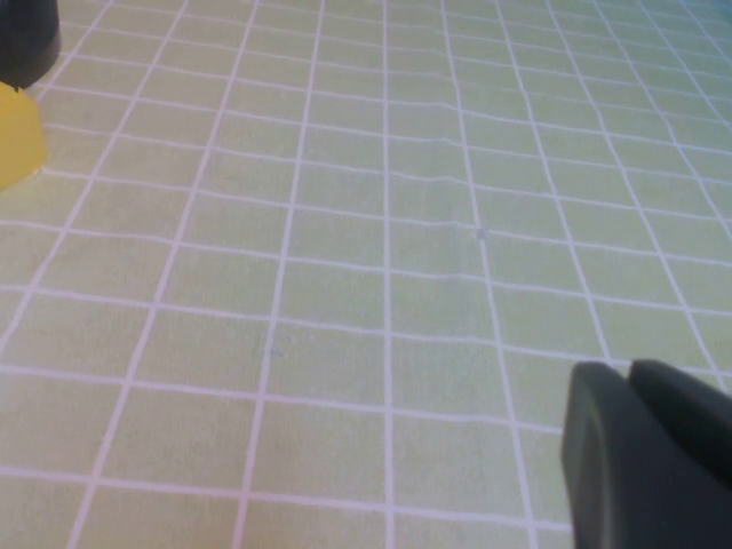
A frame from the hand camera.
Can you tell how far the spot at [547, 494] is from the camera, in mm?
about 285 mm
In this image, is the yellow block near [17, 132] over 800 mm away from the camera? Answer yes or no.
no
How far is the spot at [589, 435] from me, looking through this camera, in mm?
about 106 mm
